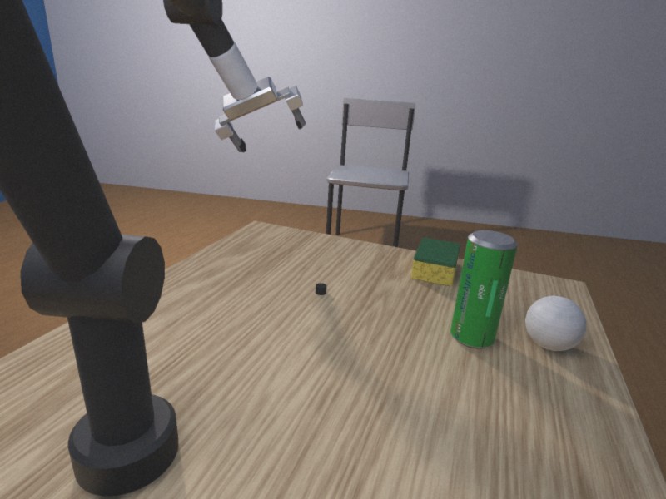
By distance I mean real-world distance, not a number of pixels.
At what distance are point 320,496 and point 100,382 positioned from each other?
0.586 feet

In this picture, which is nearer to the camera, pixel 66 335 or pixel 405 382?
pixel 405 382

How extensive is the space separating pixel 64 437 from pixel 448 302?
1.550 ft

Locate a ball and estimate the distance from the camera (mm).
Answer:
[555, 323], 483 mm

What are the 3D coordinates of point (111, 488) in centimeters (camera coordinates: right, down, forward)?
(-15.7, 17.0, 30.4)

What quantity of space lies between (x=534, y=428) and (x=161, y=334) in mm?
404

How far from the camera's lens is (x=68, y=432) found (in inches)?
14.23

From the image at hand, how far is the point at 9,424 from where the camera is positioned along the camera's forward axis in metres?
0.365

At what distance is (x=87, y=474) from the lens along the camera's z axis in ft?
0.984

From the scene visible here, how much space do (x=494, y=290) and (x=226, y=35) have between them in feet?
1.659

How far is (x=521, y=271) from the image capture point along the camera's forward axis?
2.393 ft

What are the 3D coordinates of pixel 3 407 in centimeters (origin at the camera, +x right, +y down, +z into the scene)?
(-29.4, 14.1, 38.2)

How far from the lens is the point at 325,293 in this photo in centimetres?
61.3

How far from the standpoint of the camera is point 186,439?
1.186 feet

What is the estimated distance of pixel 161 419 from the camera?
1.098 feet

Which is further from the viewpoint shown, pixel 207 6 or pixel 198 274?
pixel 198 274

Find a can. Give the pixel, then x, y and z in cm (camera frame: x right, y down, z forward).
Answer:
(483,288), at (16.7, 4.3, 47.6)

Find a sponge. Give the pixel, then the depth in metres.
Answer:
[435, 261], 0.653 metres

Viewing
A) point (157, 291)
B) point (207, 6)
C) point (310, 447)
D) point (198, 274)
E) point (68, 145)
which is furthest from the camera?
point (198, 274)

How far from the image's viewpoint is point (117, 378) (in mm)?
291
